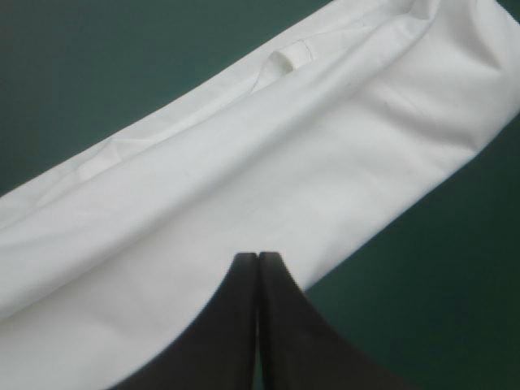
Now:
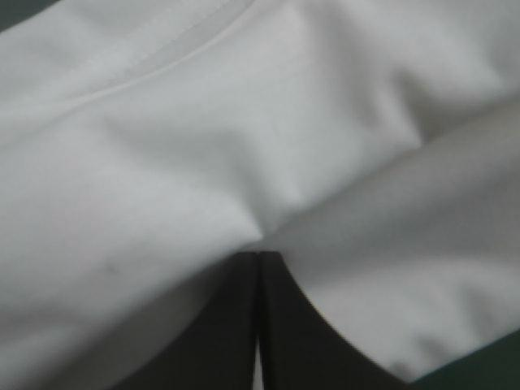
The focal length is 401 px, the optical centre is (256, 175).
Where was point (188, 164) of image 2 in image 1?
[214, 165]
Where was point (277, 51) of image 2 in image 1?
[253, 118]
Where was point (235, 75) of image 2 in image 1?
[234, 129]
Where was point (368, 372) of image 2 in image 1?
on the gripper
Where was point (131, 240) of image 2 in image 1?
[190, 194]
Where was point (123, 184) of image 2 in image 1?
[188, 172]
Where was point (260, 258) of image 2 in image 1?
on the gripper
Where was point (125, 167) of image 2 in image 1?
[189, 166]
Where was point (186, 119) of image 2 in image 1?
[213, 147]
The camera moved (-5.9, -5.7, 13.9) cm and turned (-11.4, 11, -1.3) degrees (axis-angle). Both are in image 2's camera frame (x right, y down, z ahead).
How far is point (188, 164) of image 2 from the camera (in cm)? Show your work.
Match in image 1: (214, 165)
Lens distortion: small
Without the rotation = (214, 165) rotated by (11.4, -11, 1.3) degrees = (132, 79)
Parallax in y = 79 - 164 = -85 px
Pixels from centre = 79 - 175 = -96 px
Depth = (focal length · move down - pixels from centre · move ahead) / parallax = (401 · (-5.7) - (-96) · 13.9) / (-85) = (-2285.7 - (-1334.4)) / (-85) = -951.3 / (-85) = 11.2 cm
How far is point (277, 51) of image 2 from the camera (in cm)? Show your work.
Match in image 1: (253, 118)
Lens distortion: small
Without the rotation = (253, 118) rotated by (11.4, -11, 1.3) degrees = (175, 30)
Parallax in x = 175 - 277 = -102 px
Pixels from centre = 175 - 256 = -81 px
Depth = (focal length · move right - pixels from centre · move ahead) / parallax = (401 · (-5.9) - (-81) · 13.9) / (-102) = (-2365.9 - (-1125.9)) / (-102) = -1240 / (-102) = 12.2 cm
